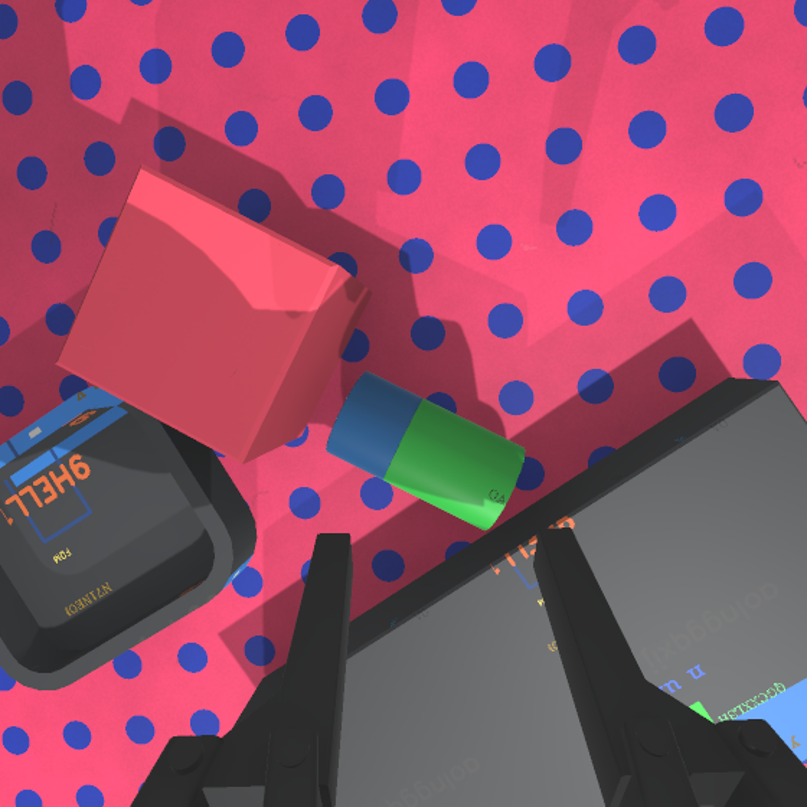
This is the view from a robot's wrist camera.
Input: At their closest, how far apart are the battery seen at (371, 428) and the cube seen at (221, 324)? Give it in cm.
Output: 1.0 cm.
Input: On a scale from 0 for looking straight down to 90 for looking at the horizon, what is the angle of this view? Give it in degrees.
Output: 7°.
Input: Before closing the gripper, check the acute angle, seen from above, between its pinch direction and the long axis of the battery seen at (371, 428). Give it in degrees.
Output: 27°.
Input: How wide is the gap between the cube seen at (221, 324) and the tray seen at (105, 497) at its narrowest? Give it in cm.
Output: 0.8 cm.
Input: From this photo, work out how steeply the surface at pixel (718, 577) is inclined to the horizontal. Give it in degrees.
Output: 0°.
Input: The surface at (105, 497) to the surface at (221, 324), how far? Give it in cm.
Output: 9.0 cm.
